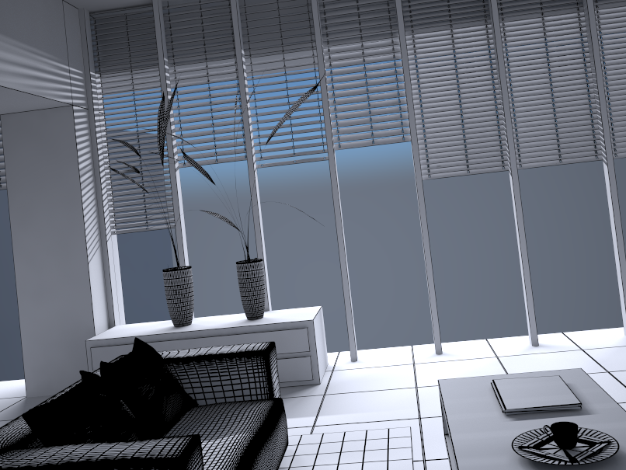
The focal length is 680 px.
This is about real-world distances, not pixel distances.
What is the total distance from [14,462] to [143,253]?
15.0 meters

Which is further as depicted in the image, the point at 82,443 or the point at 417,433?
the point at 417,433

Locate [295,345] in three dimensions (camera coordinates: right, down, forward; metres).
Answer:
(-0.12, 0.76, 4.87)

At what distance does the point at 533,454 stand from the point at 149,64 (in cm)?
451

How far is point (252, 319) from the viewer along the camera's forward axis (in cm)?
514

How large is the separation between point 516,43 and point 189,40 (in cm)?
264

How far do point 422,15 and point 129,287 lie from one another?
12.4 meters

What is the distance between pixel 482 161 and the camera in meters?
5.32

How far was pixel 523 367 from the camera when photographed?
472 cm

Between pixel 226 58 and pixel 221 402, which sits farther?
pixel 226 58

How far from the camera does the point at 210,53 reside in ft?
18.1

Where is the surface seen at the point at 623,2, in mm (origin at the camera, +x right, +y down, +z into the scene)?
(2403, -1794, 5133)

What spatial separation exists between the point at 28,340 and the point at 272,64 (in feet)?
10.2

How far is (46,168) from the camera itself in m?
5.35

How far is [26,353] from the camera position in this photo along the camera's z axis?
546cm

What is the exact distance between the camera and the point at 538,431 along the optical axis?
240cm

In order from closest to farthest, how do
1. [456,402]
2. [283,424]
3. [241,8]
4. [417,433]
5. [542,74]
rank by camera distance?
[456,402] < [283,424] < [417,433] < [542,74] < [241,8]

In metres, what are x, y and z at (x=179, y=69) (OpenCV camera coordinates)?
(-1.11, -1.37, 5.59)

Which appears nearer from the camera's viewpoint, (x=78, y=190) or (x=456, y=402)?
(x=456, y=402)

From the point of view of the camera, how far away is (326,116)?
17.5 ft

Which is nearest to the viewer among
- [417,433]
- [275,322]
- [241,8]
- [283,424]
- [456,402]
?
[456,402]

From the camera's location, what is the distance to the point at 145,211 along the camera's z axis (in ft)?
18.7

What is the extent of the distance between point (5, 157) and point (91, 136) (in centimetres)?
66
